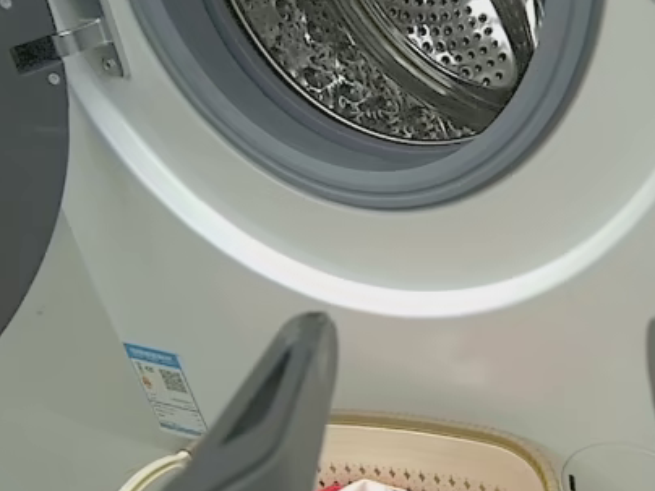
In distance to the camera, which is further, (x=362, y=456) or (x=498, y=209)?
(x=362, y=456)

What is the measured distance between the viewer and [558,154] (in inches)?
18.35

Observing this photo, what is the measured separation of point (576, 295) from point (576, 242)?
33 mm

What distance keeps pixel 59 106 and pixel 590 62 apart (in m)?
0.354

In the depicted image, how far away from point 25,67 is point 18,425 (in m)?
0.509

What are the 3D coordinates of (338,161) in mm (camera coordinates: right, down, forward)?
(8, -59, 568)

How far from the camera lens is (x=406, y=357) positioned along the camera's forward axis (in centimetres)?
58.3

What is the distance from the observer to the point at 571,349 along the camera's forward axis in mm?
504

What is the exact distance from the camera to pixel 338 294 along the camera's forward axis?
593 millimetres

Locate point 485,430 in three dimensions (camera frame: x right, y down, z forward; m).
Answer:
(0.111, 0.130, 0.553)

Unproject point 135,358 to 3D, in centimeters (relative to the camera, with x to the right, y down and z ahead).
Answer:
(-17.3, 10.3, 76.1)

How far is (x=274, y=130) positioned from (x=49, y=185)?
0.155 metres

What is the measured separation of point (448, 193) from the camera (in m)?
0.514

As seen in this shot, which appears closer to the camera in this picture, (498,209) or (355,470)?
(498,209)

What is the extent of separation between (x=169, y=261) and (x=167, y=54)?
16.4 cm

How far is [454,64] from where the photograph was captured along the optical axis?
0.891 meters

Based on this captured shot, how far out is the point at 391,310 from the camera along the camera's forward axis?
0.569m

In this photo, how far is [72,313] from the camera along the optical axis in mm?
1149

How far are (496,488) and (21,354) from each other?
2.369 feet

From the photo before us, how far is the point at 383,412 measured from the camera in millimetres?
620
